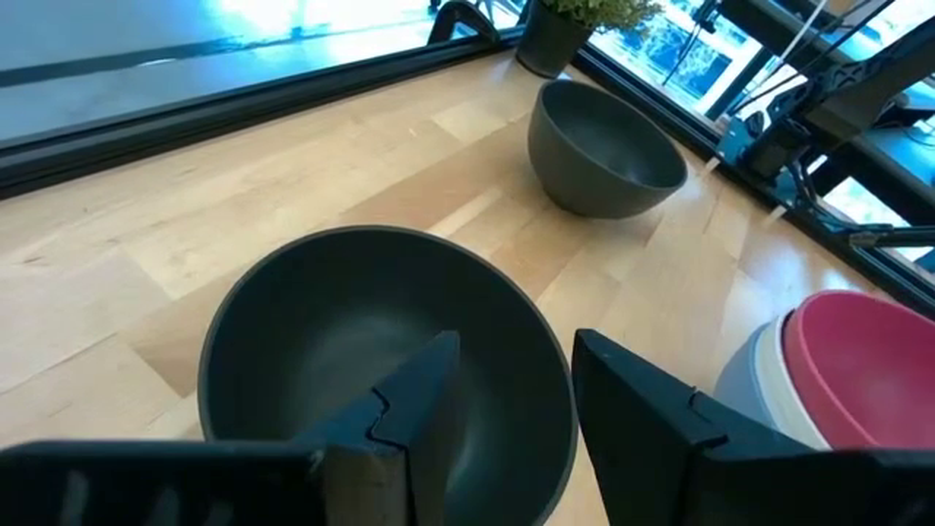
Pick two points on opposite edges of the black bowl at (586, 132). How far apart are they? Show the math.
Real size ~ 14.7 cm
Edge pixels: (529, 132), (683, 183)
Apparent size = sqrt((683 - 529)**2 + (183 - 132)**2) = 162 px
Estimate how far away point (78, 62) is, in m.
1.499
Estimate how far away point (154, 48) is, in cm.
168.3
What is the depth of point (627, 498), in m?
0.075
